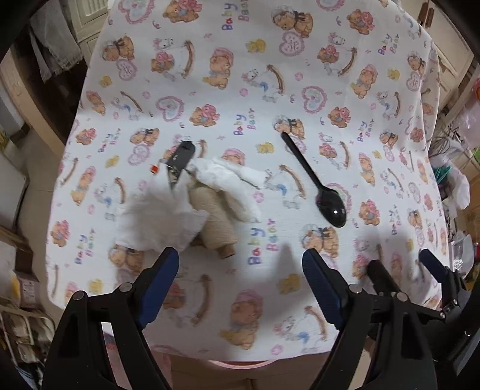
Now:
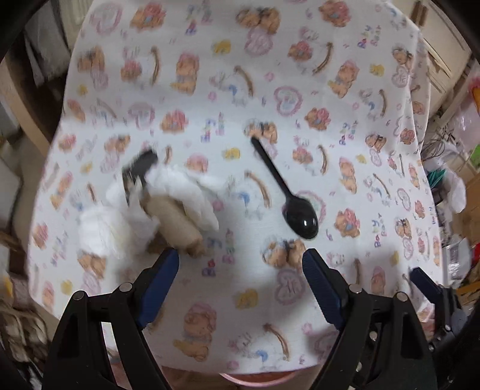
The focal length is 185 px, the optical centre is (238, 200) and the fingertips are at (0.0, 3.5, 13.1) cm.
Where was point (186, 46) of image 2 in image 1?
[220, 42]
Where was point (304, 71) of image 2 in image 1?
[330, 73]
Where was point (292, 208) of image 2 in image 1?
[324, 199]
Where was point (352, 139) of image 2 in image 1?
[368, 136]
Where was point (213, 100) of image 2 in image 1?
[244, 95]
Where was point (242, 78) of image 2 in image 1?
[273, 76]
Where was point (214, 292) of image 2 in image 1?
[260, 279]
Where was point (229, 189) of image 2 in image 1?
[266, 181]
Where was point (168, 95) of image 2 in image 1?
[200, 89]
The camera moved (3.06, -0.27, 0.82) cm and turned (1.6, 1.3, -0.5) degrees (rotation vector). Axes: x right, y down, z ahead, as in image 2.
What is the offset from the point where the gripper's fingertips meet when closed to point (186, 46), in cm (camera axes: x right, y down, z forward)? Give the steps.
In image 1: (220, 42)
Lens distortion: too large to triangulate
Estimated depth ~ 12.1 cm
Right of the camera ~ -4.9 cm
Down from the camera ~ -14.2 cm
From the fingertips = (right, down, depth) - fingertips = (-4.9, -14.2, 12.1) - (0.0, 3.5, 13.1) = (-4.9, -17.7, -1.0) cm
Would closing now pinch that exact spot? no
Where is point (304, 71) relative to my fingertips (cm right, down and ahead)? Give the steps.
In image 1: (330, 73)
Lens distortion: too large to triangulate
Estimated depth ~ 14.5 cm
Right of the camera ~ 6.6 cm
Down from the camera ~ -13.0 cm
From the fingertips = (right, down, depth) - fingertips = (6.6, -13.0, 14.5) - (0.0, 3.5, 13.1) = (6.6, -16.5, 1.4) cm
Would closing now pinch that exact spot? no
